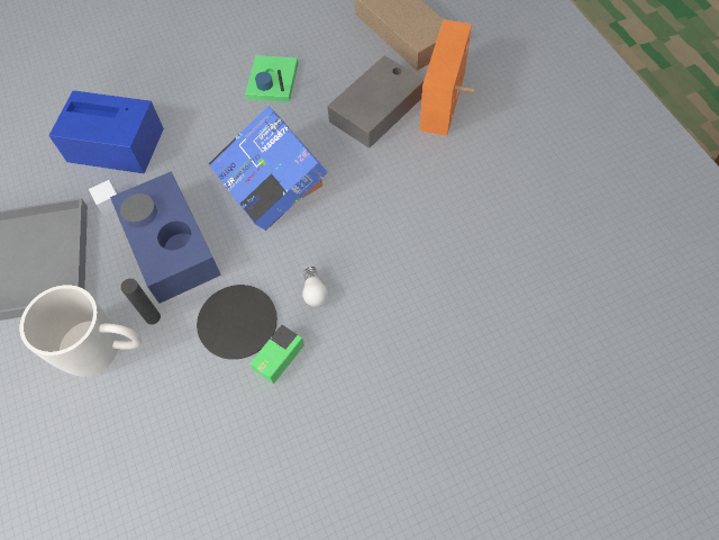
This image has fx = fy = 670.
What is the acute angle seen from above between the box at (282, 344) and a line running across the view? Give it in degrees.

54

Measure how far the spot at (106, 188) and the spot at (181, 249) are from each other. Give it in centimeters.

16.4

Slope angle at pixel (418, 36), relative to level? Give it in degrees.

0

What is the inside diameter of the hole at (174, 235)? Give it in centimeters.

4.3

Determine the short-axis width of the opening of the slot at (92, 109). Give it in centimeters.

1.9

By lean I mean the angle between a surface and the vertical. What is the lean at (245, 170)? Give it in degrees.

67

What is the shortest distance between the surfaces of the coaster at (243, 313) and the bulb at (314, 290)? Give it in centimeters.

3.8

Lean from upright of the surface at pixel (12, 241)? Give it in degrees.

90

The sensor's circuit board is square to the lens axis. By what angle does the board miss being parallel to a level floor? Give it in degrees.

28

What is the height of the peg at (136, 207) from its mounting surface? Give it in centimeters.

1.4

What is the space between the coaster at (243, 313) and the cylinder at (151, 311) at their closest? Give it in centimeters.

4.9

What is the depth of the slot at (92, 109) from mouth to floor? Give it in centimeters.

1.2

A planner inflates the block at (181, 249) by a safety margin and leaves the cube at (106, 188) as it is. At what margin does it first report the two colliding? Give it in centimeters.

1.4

